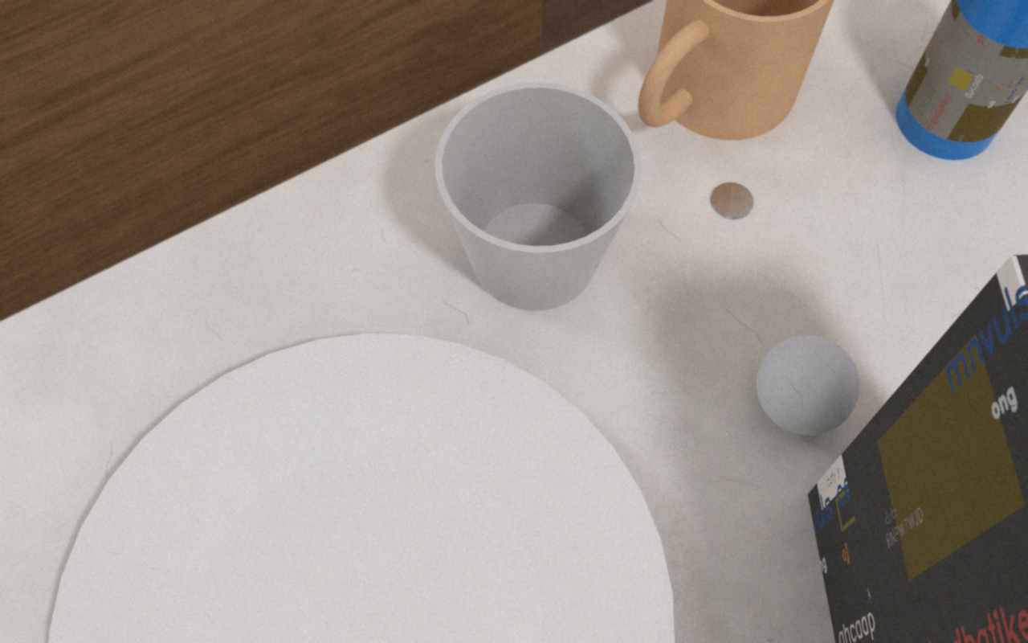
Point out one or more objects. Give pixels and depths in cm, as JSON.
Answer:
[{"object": "mug", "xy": [731, 64], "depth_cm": 48.0}, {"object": "coin", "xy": [732, 200], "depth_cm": 51.0}]

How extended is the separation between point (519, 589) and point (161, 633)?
143 millimetres

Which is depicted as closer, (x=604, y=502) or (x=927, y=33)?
(x=604, y=502)

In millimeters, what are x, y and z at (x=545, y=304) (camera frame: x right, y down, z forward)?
(15, -8, 475)

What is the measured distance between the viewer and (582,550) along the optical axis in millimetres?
422

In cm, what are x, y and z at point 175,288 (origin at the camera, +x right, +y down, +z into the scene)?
(-16.0, -1.6, 48.9)

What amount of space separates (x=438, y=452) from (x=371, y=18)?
2.093 feet

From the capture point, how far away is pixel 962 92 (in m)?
0.48

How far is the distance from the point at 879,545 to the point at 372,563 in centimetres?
19.8

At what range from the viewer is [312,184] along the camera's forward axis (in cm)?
51.6

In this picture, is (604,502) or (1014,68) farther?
(1014,68)

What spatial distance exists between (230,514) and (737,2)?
359 millimetres

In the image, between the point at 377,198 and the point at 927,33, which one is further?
the point at 927,33

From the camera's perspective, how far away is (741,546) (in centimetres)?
43.4

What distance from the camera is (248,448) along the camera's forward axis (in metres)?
0.44

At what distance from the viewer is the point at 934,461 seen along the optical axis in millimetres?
315

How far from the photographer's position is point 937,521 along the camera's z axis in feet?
1.03

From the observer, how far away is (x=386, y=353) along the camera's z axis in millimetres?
458
